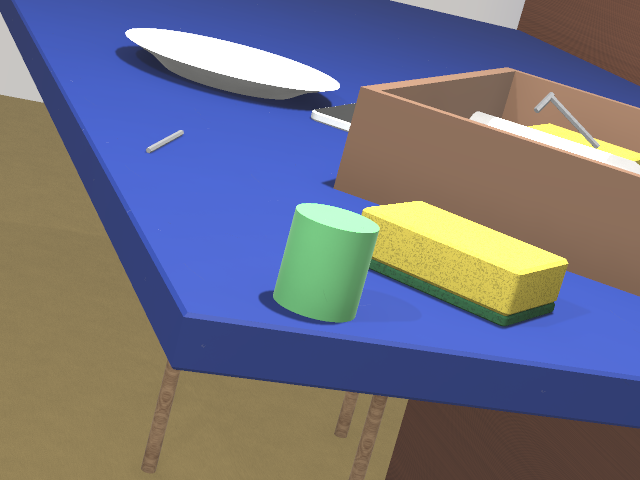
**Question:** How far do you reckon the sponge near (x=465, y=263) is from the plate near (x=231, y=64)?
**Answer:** 0.64 meters

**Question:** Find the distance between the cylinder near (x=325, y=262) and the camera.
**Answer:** 0.72 meters

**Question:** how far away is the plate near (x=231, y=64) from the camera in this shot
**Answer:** 1.40 meters

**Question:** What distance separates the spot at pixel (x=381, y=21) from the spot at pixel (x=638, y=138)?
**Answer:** 0.94 meters

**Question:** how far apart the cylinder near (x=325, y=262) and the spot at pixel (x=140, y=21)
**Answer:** 0.89 meters

